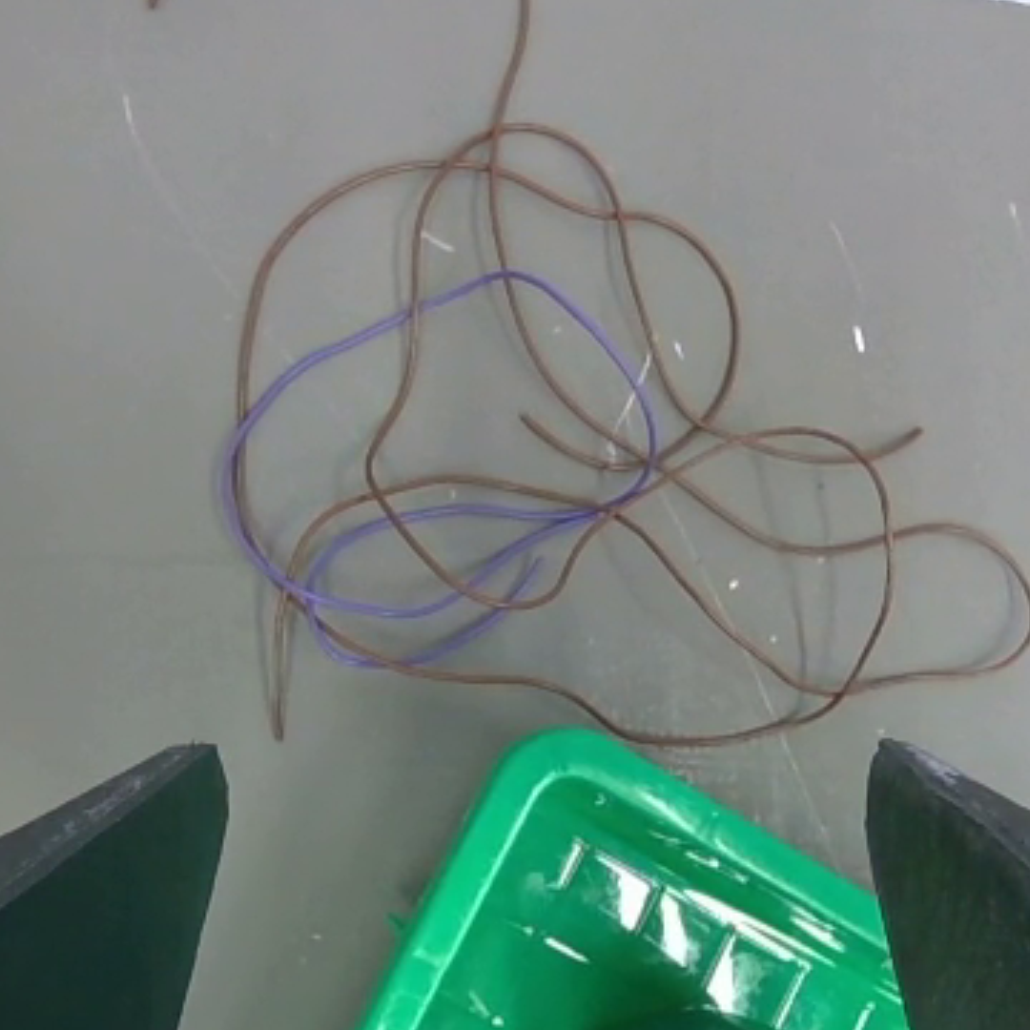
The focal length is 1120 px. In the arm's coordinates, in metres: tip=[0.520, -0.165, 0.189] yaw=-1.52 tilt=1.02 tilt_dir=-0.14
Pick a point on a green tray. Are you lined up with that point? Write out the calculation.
Green tray: pixel (602, 896)
Spot straight below the gripper: (374, 769)
Gap right in the picture ≈ 0.065 m
Gap up in the picture ≈ -0.035 m
Picture right, in the arm's axes = (cos(yaw), sin(yaw)) = (cos(-1.52), sin(-1.52)) = (0.051, -0.999)
Picture up, in the arm's axes = (-sin(yaw), cos(yaw)) = (0.999, 0.051)
Move = gap right * picture right + gap up * picture up = 0.065 * (0.051, -0.999) + (-0.035) * (0.999, 0.051) = (-0.032, -0.067) m
New position = tip + move = (0.520, -0.165) + (-0.032, -0.067) = (0.488, -0.232) m
Distance to move = sqrt((-0.032)^2 + (-0.067)^2) = 0.074 m
Lined up (within 0.02 m)? 0.074 >= 0.02, so no
